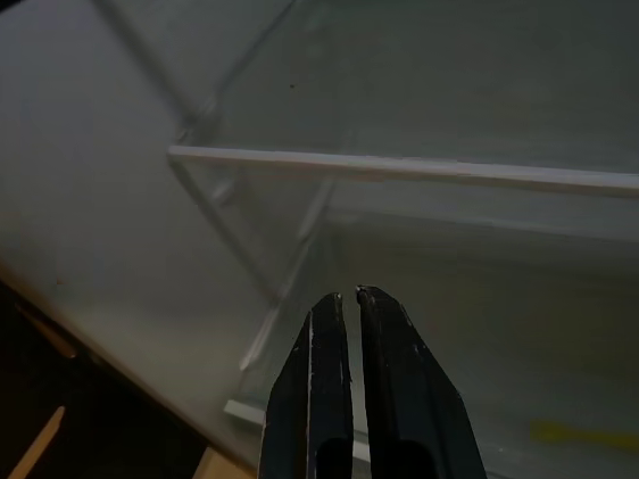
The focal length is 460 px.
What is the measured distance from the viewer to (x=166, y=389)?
0.339m

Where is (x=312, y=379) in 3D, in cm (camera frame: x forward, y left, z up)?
(7.6, 0.1, -2.3)

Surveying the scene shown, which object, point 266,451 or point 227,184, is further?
point 227,184

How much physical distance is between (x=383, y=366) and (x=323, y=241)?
0.438 m

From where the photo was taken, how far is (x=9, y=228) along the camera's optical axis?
0.220 meters

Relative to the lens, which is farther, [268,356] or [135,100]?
[268,356]

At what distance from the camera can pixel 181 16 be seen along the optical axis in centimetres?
28.9

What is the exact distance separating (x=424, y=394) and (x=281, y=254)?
1.241ft

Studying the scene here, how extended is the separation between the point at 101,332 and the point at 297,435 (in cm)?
24.7

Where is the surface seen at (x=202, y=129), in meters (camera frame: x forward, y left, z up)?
(0.326, 0.084, 0.080)

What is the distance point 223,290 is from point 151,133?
0.483 ft

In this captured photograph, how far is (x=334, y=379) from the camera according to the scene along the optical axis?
76 mm

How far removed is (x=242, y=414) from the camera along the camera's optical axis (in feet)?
1.317

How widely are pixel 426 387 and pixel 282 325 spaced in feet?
1.265

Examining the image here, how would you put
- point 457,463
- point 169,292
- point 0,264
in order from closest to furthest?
point 457,463 < point 0,264 < point 169,292

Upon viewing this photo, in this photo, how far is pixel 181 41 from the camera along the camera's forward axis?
0.958 feet

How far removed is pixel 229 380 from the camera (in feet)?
1.328

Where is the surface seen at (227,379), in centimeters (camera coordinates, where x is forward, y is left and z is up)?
(40.3, 8.0, -12.2)

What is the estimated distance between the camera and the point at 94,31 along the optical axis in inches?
9.44

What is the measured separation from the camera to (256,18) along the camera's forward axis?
353 millimetres

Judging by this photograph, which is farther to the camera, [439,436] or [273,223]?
[273,223]

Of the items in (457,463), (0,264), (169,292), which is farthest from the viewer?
(169,292)

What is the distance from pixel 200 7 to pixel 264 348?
0.956 feet
